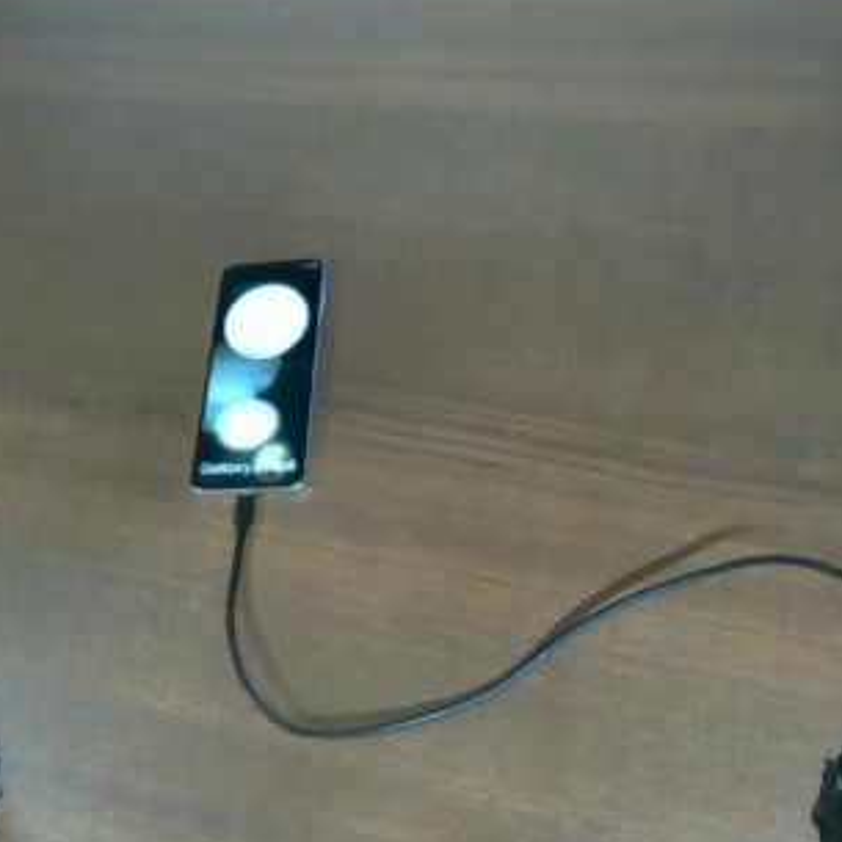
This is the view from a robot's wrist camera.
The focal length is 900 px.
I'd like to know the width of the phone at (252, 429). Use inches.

3 inches

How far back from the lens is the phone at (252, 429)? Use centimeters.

55 centimeters

